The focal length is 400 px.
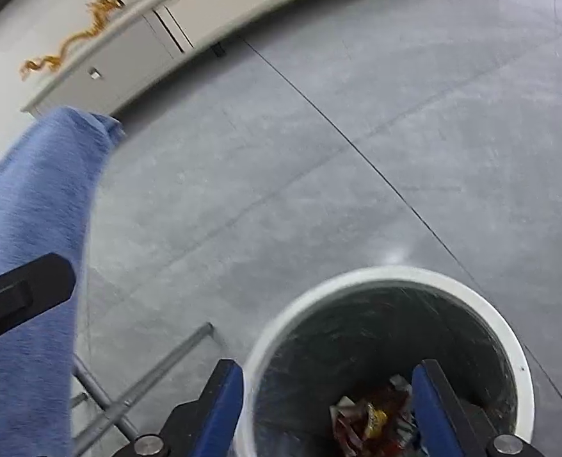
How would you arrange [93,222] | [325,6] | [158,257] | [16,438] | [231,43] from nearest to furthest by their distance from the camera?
[16,438] < [158,257] < [93,222] < [325,6] < [231,43]

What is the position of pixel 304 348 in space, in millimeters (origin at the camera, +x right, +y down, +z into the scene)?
(22, 118, 376)

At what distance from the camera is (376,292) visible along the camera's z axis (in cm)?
34.9

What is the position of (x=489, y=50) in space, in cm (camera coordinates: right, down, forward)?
(54.8, -50.5, 88.8)

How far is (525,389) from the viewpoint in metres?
0.227

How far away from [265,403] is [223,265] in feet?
1.628

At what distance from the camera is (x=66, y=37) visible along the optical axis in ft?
4.496

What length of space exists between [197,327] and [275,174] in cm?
39.1

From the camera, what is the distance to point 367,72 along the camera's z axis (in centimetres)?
102.9

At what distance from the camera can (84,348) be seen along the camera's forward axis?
2.889ft

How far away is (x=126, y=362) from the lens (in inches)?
30.92

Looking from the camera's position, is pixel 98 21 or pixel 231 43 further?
pixel 231 43

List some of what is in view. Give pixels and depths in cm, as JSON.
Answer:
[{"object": "wrappers", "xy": [376, 429], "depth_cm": 37.0}]

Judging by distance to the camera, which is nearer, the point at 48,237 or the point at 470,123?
the point at 48,237

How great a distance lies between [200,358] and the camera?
2.307 feet

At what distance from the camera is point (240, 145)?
1.068m

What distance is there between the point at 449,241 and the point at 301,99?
25.47 inches

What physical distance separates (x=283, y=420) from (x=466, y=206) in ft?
1.622
